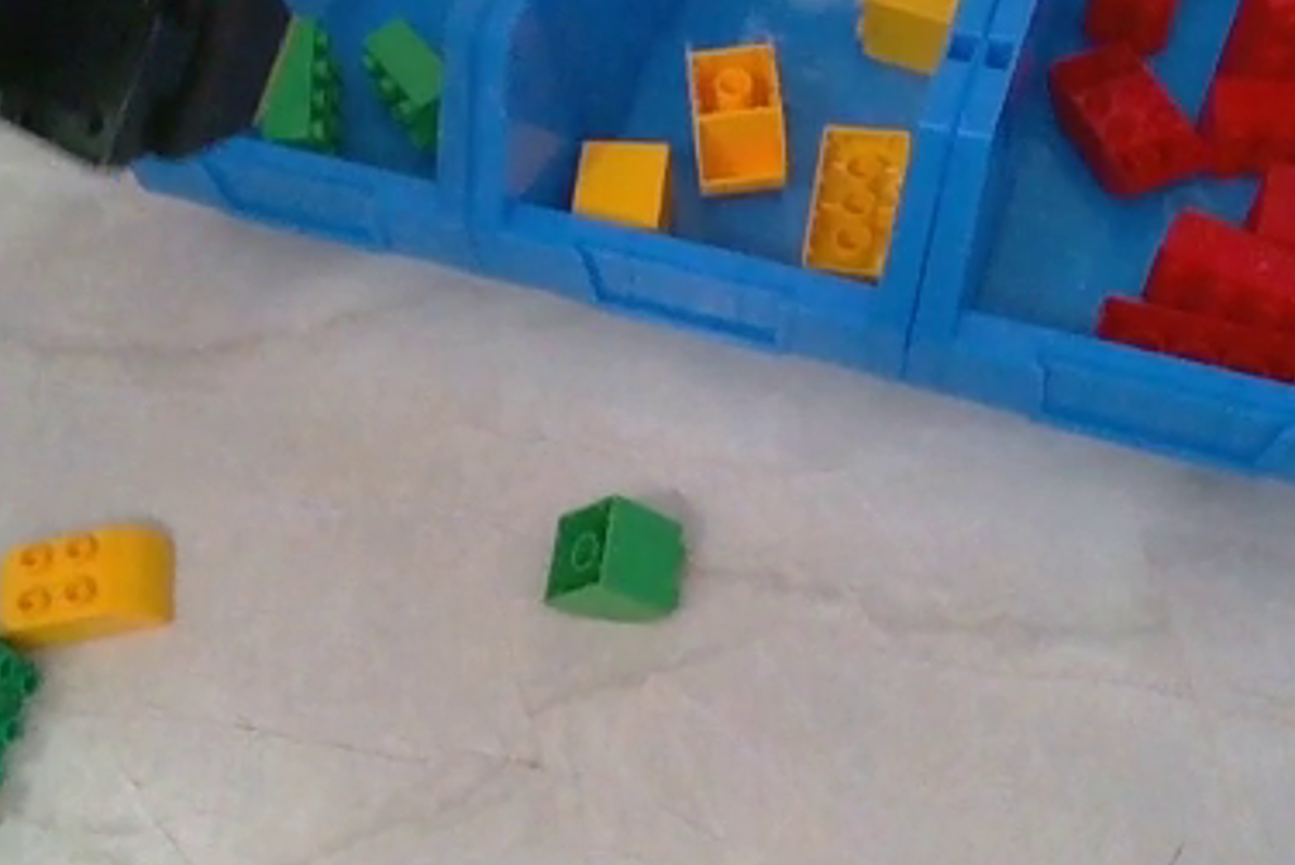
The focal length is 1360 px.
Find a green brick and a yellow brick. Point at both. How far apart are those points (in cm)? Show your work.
Green brick: at (621, 556), depth ≈ 42.5 cm
Yellow brick: at (91, 584), depth ≈ 45.4 cm
Difference across the image ≈ 17.8 cm
Depth difference = 45.4 - 42.5 = 2.9 cm
Distance = sqrt(difference across the image^2 + depth difference^2) = sqrt(17.8^2 + 2.9^2) = 18.0 cm
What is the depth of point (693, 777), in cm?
41.5
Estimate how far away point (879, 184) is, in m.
0.493
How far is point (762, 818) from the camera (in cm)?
40.5
